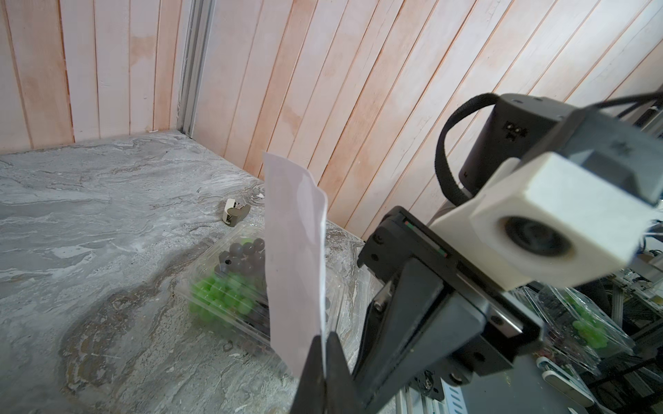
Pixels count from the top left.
Estimate the distance that separates the grape box at (x=230, y=283) and pixel (x=385, y=37).
Answer:
60.1cm
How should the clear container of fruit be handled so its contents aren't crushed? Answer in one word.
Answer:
Gently
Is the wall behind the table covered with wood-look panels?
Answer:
Yes, the wall has vertical wood-look panels.
Between pixel (x=556, y=13) and pixel (x=260, y=399), which is at greater depth?
Answer:
Pixel (x=556, y=13)
Depth reading at pixel (x=564, y=383)?
Answer:
51.6cm
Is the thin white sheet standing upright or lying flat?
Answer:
The thin white sheet is standing upright.
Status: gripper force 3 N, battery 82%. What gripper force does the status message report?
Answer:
3 N
The grape box at (x=230, y=283) and pixel (x=385, y=37): which of them is farther from the lens?
Answer:
Pixel (x=385, y=37)
